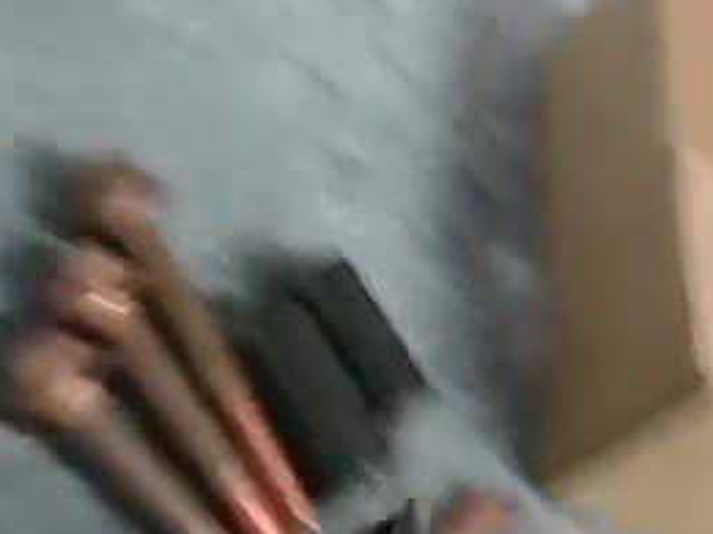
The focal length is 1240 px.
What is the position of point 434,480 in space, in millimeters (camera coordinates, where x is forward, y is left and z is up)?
(232, -15, -40)

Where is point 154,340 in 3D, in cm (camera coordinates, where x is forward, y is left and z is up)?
(20.1, 3.2, -1.2)

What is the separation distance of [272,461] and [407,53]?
12.7cm

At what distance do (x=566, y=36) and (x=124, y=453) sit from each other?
0.19 m

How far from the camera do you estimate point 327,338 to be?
218 millimetres

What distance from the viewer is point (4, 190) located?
21.1 cm

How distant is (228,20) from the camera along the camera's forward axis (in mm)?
267

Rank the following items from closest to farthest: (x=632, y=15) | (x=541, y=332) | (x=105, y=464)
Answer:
1. (x=105, y=464)
2. (x=541, y=332)
3. (x=632, y=15)

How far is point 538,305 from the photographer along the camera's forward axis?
0.913 feet

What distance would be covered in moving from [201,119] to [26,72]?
34mm

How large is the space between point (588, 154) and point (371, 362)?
0.10 meters

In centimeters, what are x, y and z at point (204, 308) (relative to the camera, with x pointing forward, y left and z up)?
(21.1, 2.5, -0.7)

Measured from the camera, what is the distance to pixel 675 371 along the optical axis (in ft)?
0.76

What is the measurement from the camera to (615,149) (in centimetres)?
28.3

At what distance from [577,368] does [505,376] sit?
0.01m

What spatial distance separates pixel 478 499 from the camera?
0.762 feet

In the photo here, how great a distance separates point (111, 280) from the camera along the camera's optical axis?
19.8 centimetres

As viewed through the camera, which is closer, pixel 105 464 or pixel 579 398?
pixel 105 464

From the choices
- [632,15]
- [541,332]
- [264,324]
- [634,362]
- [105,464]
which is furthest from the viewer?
[632,15]

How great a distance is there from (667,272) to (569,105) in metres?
0.08

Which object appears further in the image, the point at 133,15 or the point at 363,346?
the point at 133,15

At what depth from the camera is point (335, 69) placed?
279 mm
